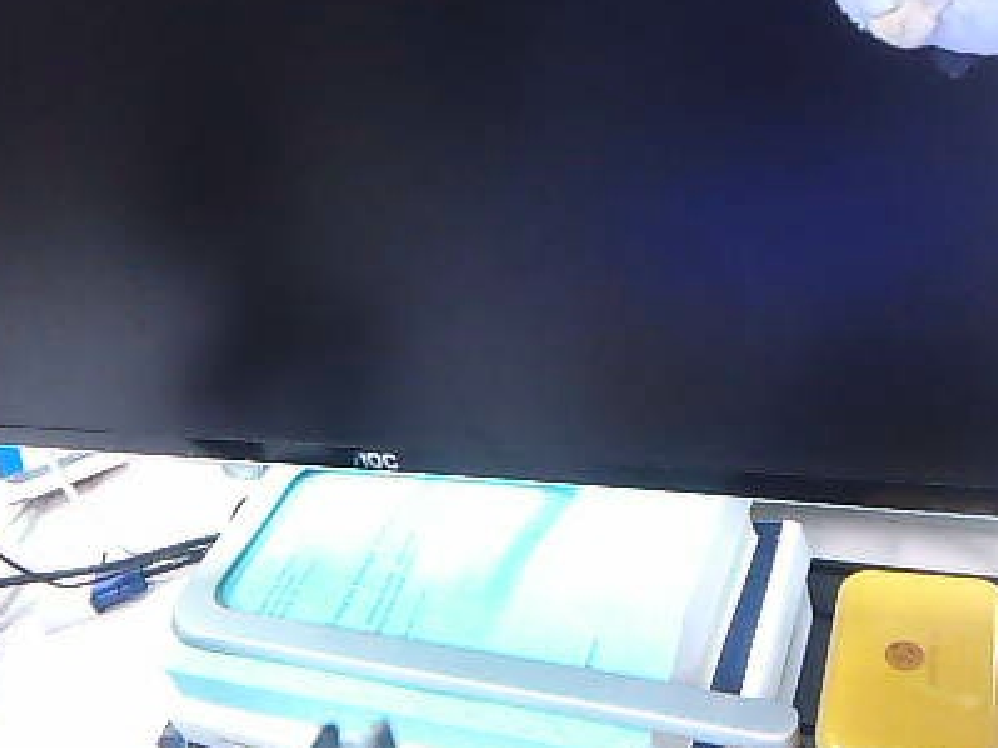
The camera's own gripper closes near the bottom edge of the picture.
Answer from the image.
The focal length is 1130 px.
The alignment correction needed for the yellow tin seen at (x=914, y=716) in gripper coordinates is 0.158 m to the right and 0.239 m down.
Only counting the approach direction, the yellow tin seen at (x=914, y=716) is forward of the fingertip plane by 0.197 m.
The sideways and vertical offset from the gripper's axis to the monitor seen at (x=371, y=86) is 0.026 m to the left and 0.053 m down.
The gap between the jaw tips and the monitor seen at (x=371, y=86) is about 0.299 m.
